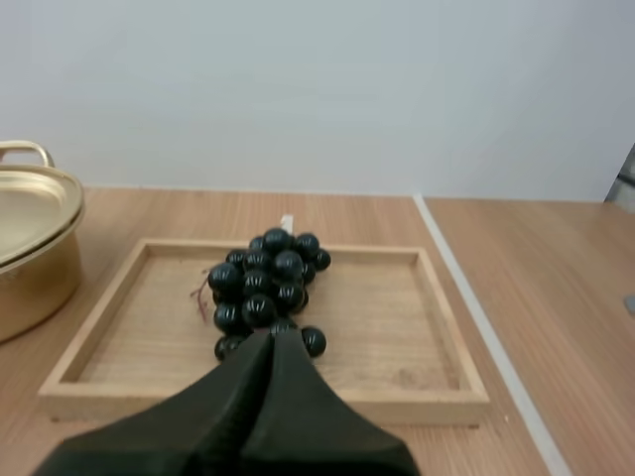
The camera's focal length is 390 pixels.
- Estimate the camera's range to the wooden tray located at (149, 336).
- 10.7 in
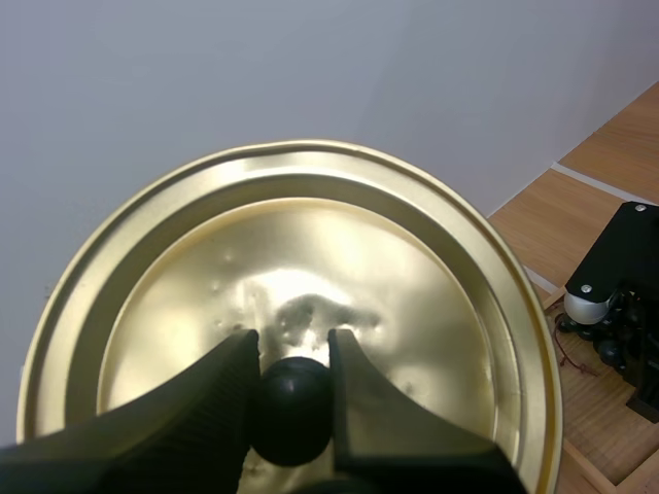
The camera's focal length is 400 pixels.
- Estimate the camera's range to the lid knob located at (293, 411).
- 4.2 in
